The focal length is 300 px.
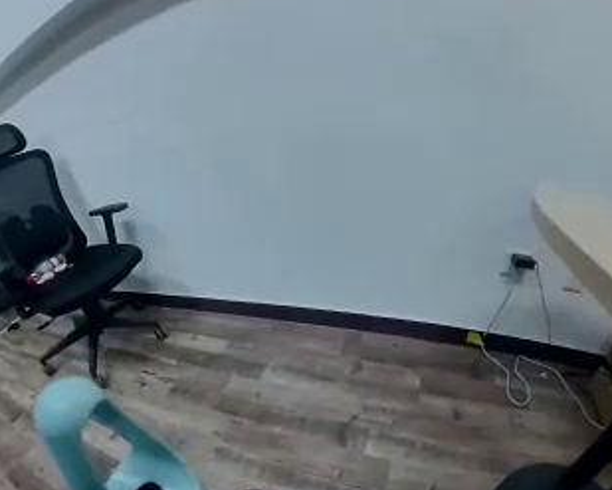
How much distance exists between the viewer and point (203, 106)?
1095 mm

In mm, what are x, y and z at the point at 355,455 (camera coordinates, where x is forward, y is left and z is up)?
(758, -184, -599)

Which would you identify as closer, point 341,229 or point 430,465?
point 430,465

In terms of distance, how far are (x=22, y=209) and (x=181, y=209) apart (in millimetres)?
770

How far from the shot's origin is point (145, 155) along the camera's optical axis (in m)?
1.22

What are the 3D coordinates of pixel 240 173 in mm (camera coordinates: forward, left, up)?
(1178, 240, 281)

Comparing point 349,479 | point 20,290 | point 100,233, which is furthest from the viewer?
point 100,233

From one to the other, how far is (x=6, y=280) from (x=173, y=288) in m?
0.83

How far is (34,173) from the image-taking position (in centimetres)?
112.8

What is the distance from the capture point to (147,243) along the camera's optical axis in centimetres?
139.5

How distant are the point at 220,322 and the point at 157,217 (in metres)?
0.60

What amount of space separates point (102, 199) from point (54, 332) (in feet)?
2.90

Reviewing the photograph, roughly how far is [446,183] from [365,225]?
0.31 meters

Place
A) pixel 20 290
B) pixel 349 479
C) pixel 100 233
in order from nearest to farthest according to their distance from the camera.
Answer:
pixel 349 479, pixel 20 290, pixel 100 233

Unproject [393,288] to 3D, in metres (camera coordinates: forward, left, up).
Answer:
(1.223, -0.350, -0.161)

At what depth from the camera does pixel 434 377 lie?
1062mm

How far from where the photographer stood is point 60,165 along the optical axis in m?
1.31

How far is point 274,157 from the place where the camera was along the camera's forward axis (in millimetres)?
1130

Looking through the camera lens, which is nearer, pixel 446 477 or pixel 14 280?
pixel 446 477

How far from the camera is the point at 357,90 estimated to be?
0.99 metres

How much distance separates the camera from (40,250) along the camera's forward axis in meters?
1.07

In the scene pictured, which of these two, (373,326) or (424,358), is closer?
(424,358)

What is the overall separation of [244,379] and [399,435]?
587 millimetres
